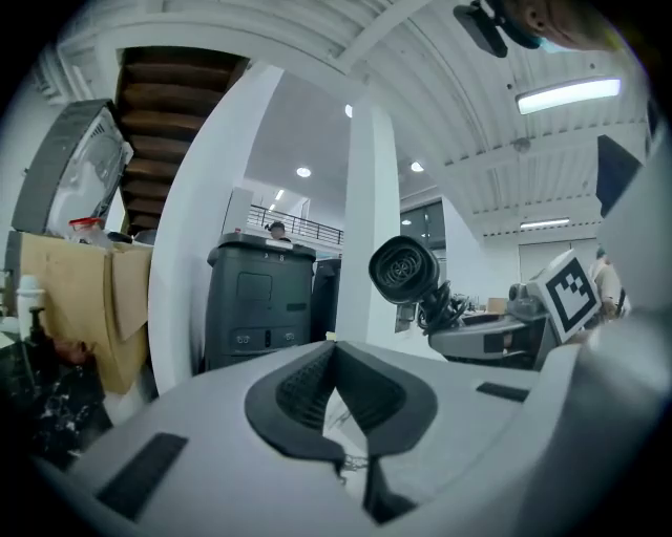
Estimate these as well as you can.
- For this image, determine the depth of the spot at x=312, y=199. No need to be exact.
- 6.4 m.
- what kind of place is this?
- It's an indoor space with white walls, a white ribbed ceiling and bright overhead lights.
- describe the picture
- A fisheye view past a gripper's jaws shows a black round-headed object with a coiled cable, a big dark case, a black and white square marker and a few people in the background.
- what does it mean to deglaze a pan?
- adding liquid to loosen the browned bits
